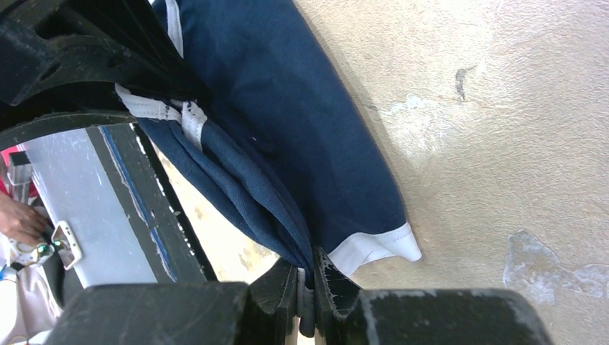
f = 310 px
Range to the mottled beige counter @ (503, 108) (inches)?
Around 4.4in.
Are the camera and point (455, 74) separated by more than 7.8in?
Nope.
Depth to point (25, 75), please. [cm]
Around 8.4cm.
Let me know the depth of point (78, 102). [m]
Around 0.129m.
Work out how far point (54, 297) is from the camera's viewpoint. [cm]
Around 84.0cm.
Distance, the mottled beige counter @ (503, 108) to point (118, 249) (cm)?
Around 48.2cm.
